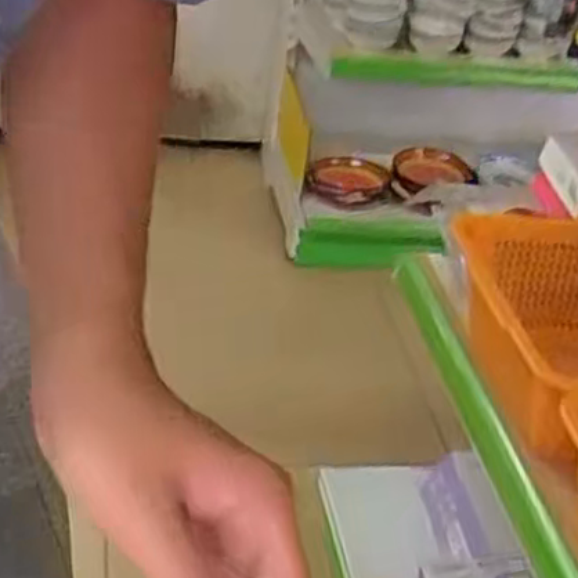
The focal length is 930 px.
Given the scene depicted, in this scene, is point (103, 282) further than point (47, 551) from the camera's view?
No

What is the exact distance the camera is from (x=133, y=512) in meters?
0.303

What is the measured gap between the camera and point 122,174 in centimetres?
38.7

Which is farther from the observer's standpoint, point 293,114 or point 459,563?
point 293,114

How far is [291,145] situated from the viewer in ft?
7.140

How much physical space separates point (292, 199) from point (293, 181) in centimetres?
4.0

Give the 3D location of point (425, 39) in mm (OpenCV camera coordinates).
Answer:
(276, -505, 1958)

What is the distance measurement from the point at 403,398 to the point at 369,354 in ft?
0.575

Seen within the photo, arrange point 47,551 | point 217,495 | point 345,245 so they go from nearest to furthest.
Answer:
point 217,495
point 47,551
point 345,245

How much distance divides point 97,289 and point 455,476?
98.8 centimetres

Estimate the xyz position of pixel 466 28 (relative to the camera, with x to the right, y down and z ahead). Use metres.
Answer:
(0.351, -0.513, 1.911)

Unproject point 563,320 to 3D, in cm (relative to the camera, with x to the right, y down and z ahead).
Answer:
(34.6, 4.1, 119.1)

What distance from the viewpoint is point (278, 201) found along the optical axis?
228.8 cm

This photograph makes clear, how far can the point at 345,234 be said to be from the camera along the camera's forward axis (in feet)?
6.588

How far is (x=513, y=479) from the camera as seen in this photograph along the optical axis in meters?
0.873

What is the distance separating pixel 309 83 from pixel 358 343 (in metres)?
0.619

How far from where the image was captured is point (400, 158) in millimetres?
2126

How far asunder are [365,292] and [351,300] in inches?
1.40

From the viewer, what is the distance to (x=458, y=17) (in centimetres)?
192.3

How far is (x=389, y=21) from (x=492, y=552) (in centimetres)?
121.5

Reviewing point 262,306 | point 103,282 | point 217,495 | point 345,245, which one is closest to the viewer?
point 217,495

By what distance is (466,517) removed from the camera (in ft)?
3.964

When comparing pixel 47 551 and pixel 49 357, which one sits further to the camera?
pixel 47 551
